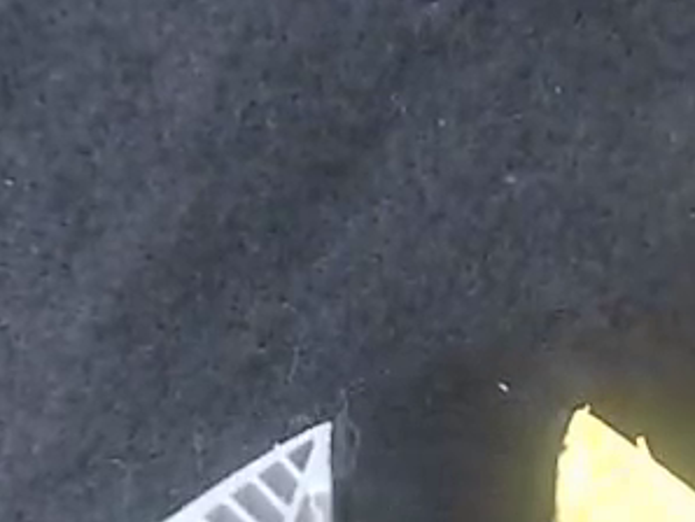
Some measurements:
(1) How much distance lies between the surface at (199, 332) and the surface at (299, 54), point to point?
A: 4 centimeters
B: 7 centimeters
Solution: A
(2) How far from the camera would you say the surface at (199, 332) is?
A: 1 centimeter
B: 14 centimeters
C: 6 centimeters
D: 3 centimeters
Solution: B
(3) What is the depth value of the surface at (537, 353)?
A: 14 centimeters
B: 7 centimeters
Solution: A
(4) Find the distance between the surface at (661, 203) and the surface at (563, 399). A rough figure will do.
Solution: 3 centimeters
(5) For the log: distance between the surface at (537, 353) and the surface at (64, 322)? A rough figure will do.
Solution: 6 centimeters
